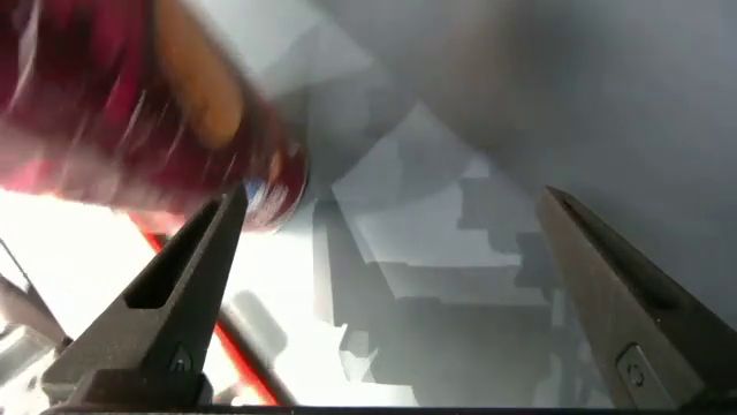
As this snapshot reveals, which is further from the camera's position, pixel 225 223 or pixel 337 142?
pixel 337 142

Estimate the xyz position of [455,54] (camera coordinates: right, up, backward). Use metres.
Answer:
(0.049, 0.083, -0.206)

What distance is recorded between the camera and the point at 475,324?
0.561 ft

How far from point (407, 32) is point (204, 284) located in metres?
0.182

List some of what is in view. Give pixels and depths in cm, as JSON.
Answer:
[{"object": "can", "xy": [151, 115], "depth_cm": 8.8}]

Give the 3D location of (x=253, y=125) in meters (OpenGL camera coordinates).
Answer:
(-0.040, 0.029, -0.132)

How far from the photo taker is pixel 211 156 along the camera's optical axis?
11.2 centimetres

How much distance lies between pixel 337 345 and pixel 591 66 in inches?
7.55

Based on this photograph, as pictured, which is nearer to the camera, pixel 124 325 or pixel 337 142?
pixel 124 325

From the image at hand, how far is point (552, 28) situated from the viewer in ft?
0.666

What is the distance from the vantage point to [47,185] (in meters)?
0.084

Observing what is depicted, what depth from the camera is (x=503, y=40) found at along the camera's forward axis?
0.671ft

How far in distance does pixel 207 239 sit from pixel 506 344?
137 mm

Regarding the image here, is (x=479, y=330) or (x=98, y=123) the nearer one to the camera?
(x=98, y=123)

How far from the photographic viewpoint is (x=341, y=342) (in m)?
0.176

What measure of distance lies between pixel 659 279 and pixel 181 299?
103 millimetres

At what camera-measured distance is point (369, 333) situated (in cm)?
17.5

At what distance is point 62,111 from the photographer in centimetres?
7.3
